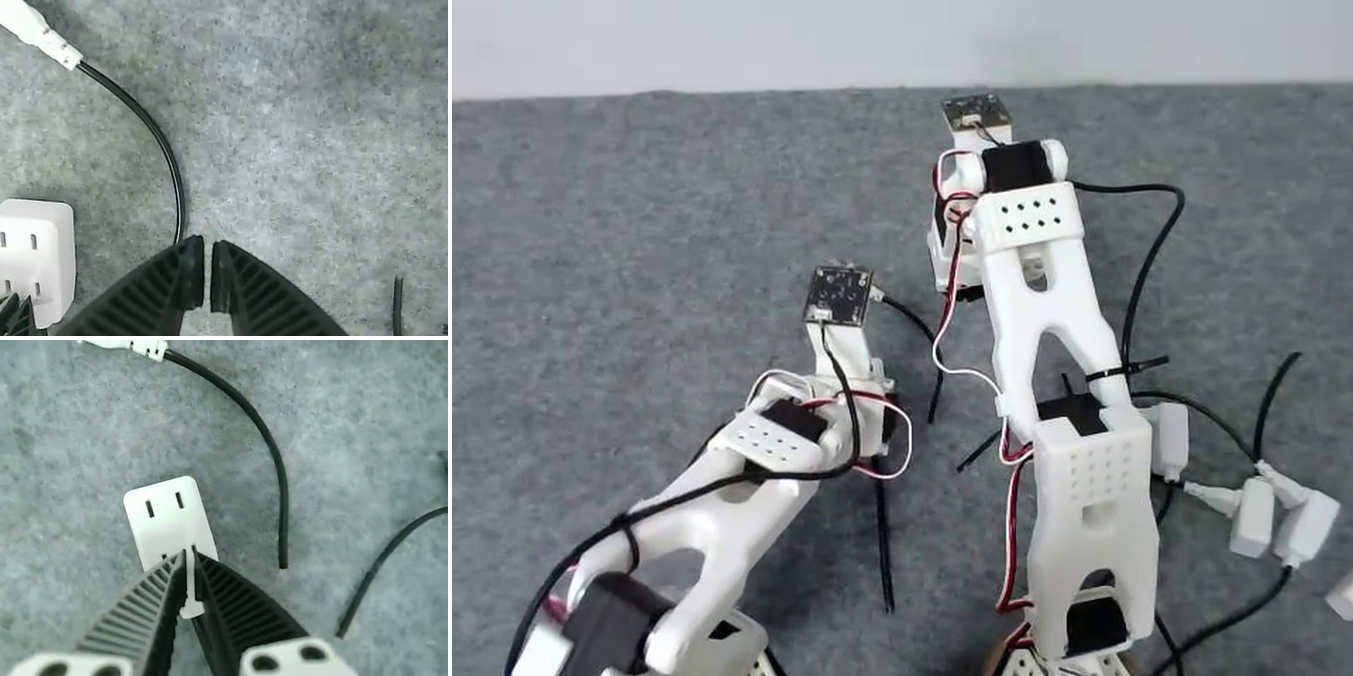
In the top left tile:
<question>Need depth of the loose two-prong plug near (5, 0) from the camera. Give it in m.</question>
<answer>0.154 m.</answer>
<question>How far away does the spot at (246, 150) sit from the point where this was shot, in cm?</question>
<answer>It's 18.9 cm away.</answer>
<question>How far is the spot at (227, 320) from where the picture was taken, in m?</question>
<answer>0.216 m from the camera.</answer>
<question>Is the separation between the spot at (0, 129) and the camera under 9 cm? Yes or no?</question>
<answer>no</answer>
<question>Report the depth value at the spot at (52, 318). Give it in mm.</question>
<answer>The spot at (52, 318) sits about 201 mm away.</answer>
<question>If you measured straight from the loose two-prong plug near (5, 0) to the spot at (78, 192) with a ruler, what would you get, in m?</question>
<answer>Best guess: 0.080 m.</answer>
